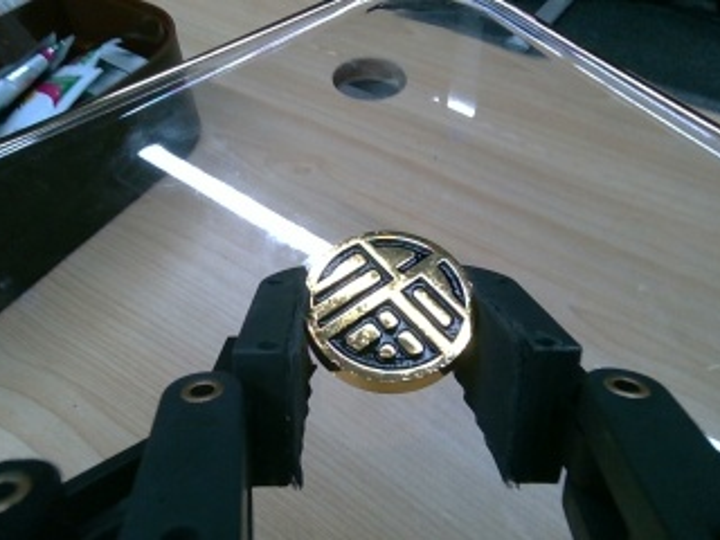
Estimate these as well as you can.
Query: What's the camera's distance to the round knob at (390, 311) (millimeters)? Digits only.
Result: 92
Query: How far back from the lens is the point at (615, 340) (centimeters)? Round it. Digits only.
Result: 22
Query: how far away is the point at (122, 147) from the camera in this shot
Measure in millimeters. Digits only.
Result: 238
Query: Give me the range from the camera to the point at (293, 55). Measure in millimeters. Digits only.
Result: 346
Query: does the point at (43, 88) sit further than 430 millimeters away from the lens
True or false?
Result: False
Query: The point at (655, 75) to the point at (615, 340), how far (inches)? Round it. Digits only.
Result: 63
